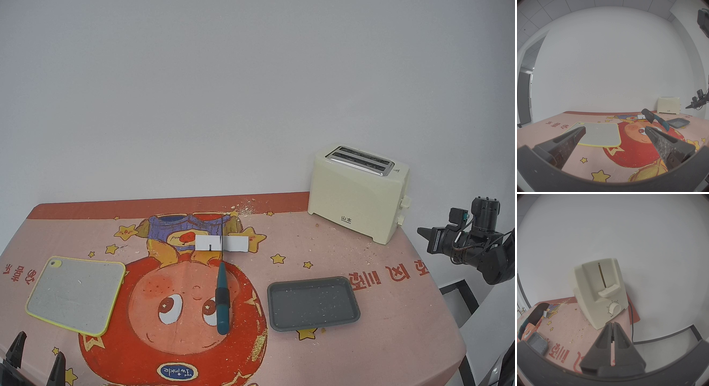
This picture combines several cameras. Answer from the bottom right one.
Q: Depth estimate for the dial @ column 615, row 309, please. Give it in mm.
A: 154mm
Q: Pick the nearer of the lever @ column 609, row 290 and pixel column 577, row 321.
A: The lever @ column 609, row 290
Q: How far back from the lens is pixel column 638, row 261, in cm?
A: 29.1cm
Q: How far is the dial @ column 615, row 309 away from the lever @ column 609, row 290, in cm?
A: 4.9cm
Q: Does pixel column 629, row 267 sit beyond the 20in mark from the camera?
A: No
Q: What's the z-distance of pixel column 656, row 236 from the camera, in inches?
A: 8.7in
